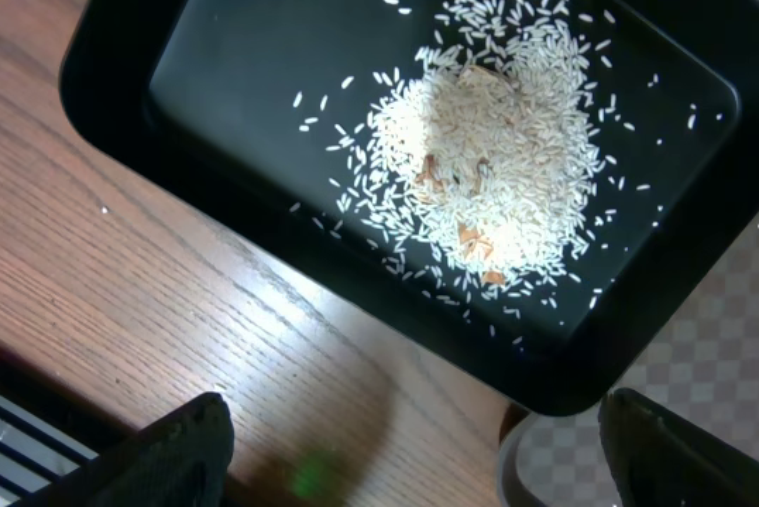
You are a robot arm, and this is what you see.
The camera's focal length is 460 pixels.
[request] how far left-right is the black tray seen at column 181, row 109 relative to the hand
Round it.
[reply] 0.11 metres to the left
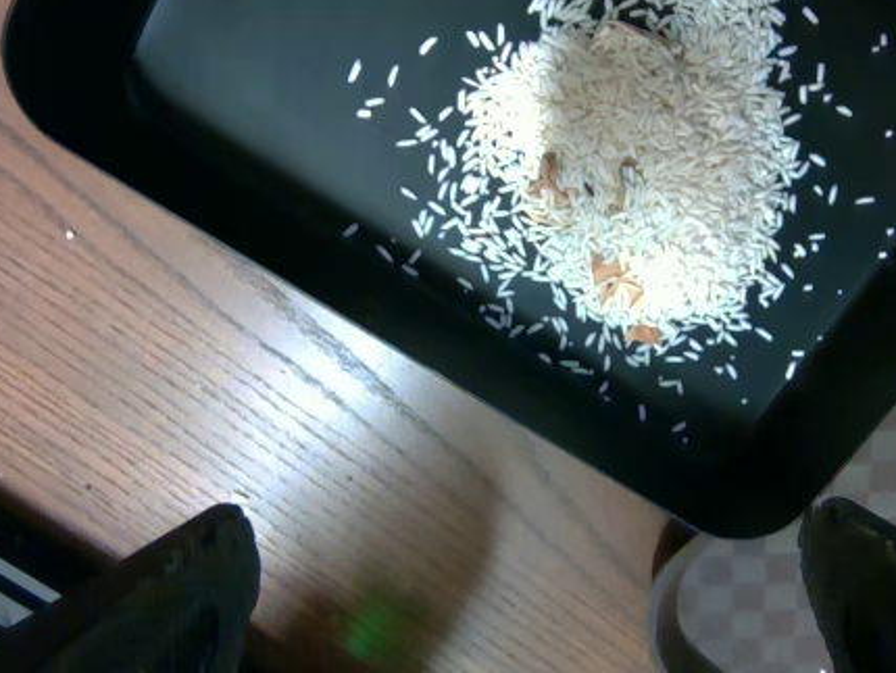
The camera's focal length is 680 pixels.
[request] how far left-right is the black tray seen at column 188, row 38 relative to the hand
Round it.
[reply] 0.11 metres to the left
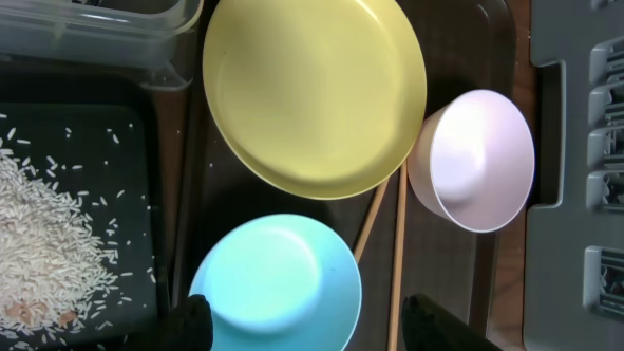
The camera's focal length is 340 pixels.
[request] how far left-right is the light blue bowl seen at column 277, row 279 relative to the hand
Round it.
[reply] 0.02 metres to the left
